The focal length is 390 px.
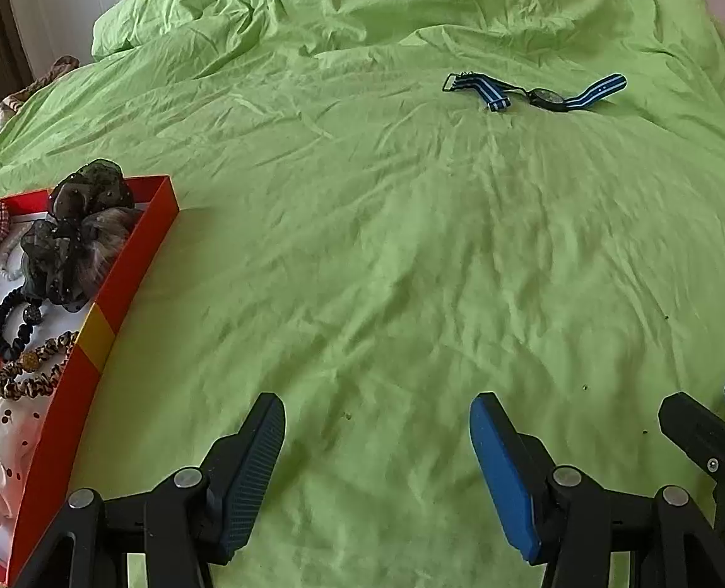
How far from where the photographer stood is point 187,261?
221mm

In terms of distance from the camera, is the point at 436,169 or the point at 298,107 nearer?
the point at 436,169

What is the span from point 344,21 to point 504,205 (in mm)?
365

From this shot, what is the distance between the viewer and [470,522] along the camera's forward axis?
4.93 inches

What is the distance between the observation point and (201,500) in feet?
0.227

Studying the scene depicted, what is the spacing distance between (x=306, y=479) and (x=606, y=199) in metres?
0.281

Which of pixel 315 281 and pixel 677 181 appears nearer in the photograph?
pixel 315 281

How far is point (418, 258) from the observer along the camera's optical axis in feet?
0.695

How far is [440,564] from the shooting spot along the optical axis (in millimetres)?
115

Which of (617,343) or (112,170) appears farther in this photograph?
(112,170)

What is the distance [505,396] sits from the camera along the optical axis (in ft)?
0.537

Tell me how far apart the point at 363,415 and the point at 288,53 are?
0.477 meters

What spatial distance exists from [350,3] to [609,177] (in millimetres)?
383

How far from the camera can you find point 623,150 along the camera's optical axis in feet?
0.967

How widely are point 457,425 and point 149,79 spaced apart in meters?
0.530

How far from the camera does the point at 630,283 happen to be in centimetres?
20.0

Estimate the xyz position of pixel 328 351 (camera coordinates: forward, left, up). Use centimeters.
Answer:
(18.0, 1.6, -2.7)

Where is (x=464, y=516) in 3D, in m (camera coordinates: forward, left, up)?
(0.127, -0.038, -0.085)

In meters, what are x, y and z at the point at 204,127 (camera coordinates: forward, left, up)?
(0.329, 0.154, 0.161)

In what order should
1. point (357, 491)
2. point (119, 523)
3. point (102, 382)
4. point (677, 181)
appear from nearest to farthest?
point (119, 523), point (357, 491), point (102, 382), point (677, 181)

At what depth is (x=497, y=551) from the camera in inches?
4.55

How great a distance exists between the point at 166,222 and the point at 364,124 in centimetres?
17.9

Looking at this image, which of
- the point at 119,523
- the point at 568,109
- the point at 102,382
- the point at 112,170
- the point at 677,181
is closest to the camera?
the point at 119,523
